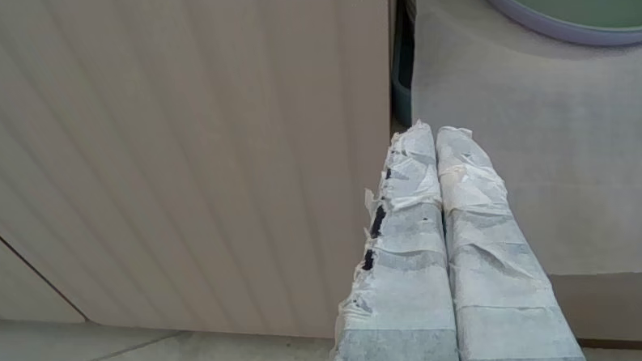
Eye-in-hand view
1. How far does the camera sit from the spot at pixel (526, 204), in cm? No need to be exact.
42cm
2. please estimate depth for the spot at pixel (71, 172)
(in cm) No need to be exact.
46cm
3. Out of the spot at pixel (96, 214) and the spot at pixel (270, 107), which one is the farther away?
The spot at pixel (96, 214)
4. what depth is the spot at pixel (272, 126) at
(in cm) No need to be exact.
38cm
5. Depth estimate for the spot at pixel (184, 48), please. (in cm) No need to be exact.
34cm
